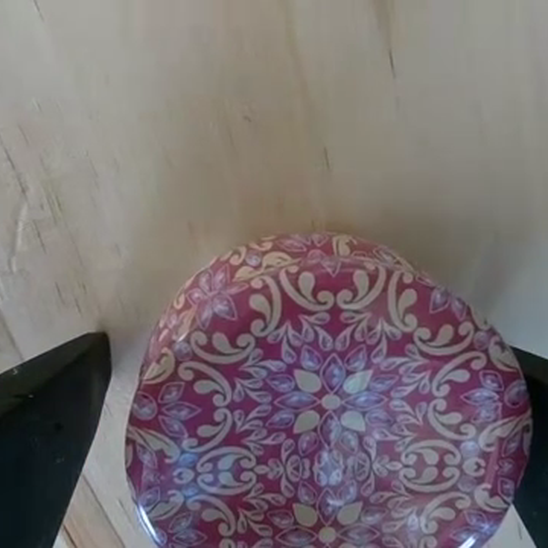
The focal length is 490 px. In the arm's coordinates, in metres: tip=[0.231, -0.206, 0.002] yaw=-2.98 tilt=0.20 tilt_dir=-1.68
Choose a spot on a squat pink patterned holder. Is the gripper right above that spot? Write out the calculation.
Squat pink patterned holder: pixel (331, 428)
Going straight down, the gripper lands at: (283, 365)
Error right in the picture ≈ 0.001 m
Error up in the picture ≈ 0.004 m
Picture right, in the arm's axes = (cos(yaw), sin(yaw)) = (cos(-2.98), sin(-2.98)) = (-0.987, -0.161)
Picture up, in the arm's axes = (-sin(yaw), cos(yaw)) = (0.161, -0.987)
Move = error right · picture right + error up · picture up = 0.001 · (-0.987, -0.161) + 0.004 · (0.161, -0.987) = (0.000, -0.004) m
New position = tip + move = (0.231, -0.206) + (0.000, -0.004) = (0.231, -0.210) m
Length of the move = √(0.000² + (-0.004)²) = 0.004 m
Lined up (within 0.02 m)? 0.004 < 0.02, so yes
